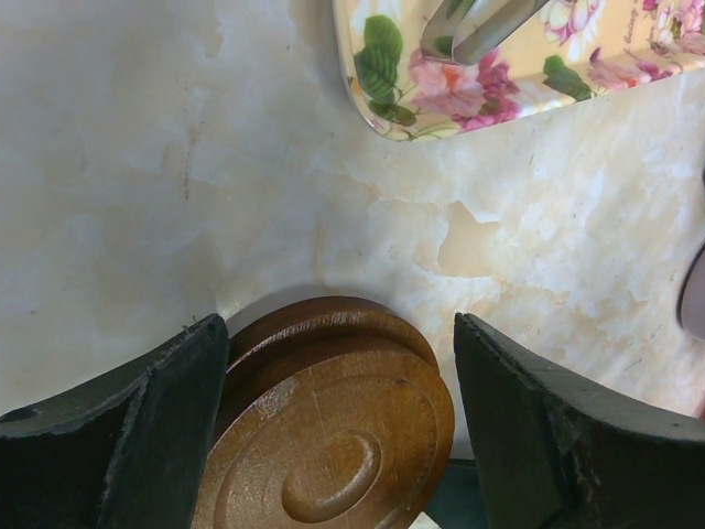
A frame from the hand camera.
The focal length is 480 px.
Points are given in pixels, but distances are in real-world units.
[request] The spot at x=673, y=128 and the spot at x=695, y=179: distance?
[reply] approximately 4.4 cm
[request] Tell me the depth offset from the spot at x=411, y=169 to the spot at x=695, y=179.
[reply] approximately 9.7 cm
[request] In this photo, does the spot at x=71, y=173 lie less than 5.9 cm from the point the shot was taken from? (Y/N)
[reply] N
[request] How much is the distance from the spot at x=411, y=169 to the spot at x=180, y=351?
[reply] approximately 10.0 cm
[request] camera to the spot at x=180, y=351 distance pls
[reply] approximately 10.9 cm
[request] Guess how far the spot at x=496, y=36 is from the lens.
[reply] approximately 16.3 cm
